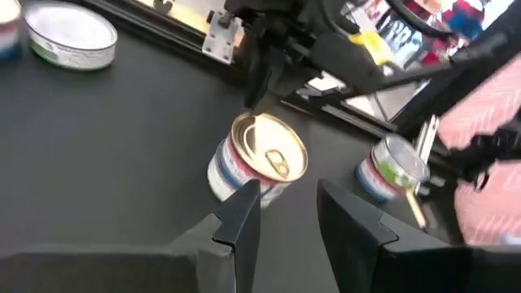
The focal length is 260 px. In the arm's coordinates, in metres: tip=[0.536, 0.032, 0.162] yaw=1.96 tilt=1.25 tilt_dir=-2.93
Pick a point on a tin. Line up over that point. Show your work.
Tin: pixel (261, 153)
Going straight down, the gripper lands: below the picture
Offset right in the picture ≈ 0.029 m
Offset up in the picture ≈ 0.120 m
Picture right, in the arm's axes = (cos(yaw), sin(yaw)) = (cos(1.96), sin(1.96)) = (-0.379, 0.925)
Picture up, in the arm's axes = (-sin(yaw), cos(yaw)) = (-0.925, -0.379)
Move = offset right · picture right + offset up · picture up = 0.029 · (-0.379, 0.925) + 0.120 · (-0.925, -0.379) = (-0.122, -0.019) m
New position = tip + move = (0.536, 0.032) + (-0.122, -0.019) = (0.414, 0.013) m
Length of the move = √((-0.122)² + (-0.019)²) = 0.123 m
Lined up before moving (within 0.02 m)? 0.123 ≥ 0.02, so no
